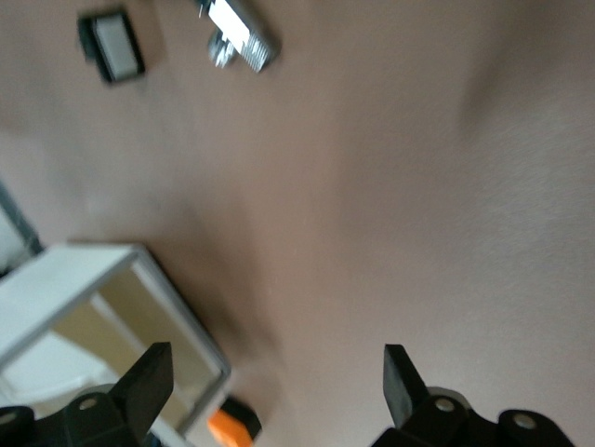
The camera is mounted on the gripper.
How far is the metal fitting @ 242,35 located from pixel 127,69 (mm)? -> About 132 mm apart.
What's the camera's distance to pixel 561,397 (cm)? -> Close to 26.0 cm.
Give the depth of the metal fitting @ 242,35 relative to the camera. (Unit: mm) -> About 210 mm from the camera.
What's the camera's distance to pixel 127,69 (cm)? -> About 28.9 cm from the camera.
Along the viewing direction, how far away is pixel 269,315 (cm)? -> 43.2 cm.
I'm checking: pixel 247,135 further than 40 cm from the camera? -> No.
